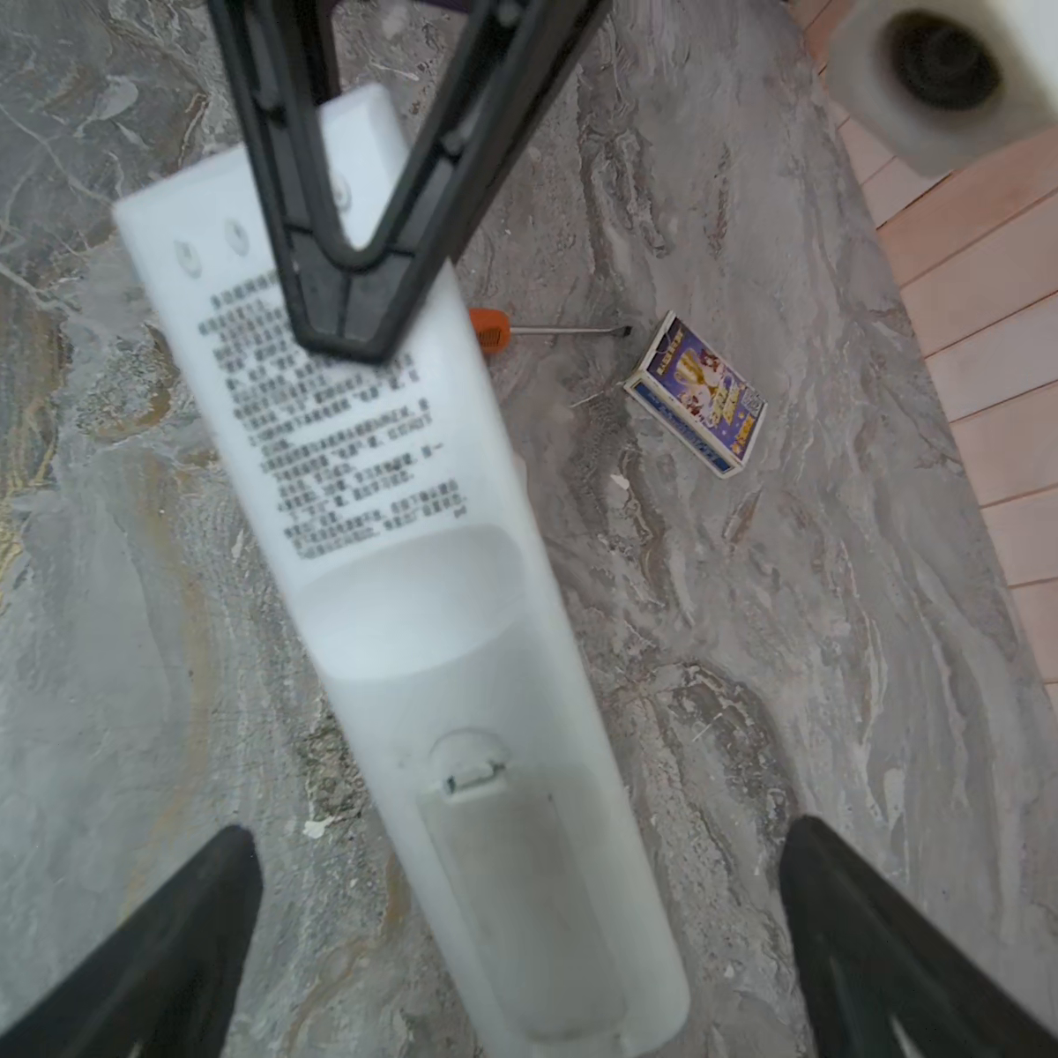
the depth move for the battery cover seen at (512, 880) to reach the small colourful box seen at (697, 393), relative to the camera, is farther
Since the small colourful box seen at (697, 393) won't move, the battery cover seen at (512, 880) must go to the right in the image to meet it.
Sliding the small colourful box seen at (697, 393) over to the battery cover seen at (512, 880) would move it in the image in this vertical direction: down.
